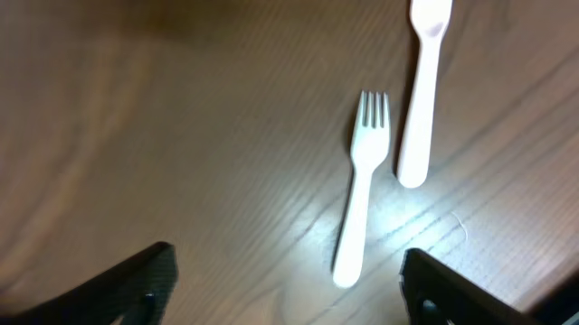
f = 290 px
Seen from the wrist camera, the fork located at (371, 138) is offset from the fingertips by 5.8 centimetres to the right.
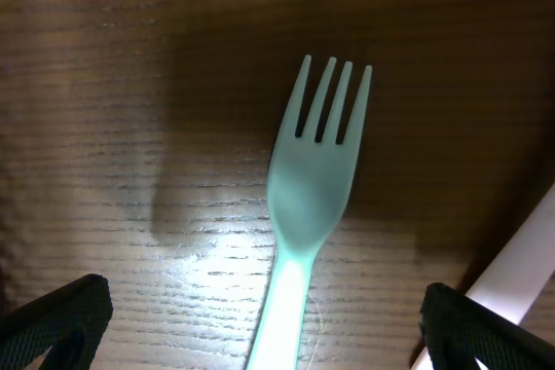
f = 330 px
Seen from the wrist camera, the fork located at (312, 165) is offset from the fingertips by 1.5 centimetres to the right.
